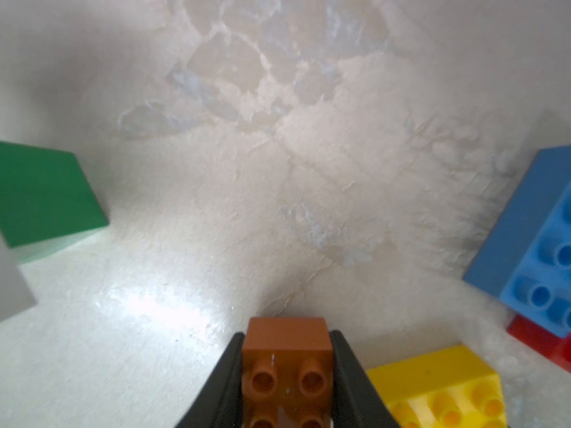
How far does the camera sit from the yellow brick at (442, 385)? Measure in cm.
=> 9.4 cm
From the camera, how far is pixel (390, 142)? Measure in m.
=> 0.103 m
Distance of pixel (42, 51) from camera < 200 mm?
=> yes
